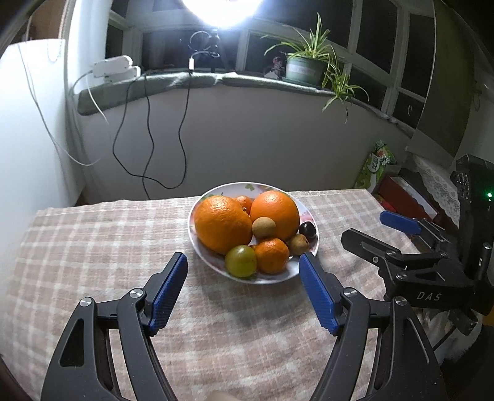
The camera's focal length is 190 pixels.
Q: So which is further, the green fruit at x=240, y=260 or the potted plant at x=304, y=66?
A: potted plant
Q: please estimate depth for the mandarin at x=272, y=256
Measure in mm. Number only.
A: 191
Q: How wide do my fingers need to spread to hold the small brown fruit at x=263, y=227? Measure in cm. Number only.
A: 2.8
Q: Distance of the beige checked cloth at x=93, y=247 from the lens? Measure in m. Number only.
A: 0.212
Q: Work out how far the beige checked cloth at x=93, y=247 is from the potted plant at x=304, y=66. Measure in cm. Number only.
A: 73.6
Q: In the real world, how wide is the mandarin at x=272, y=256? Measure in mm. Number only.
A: 36
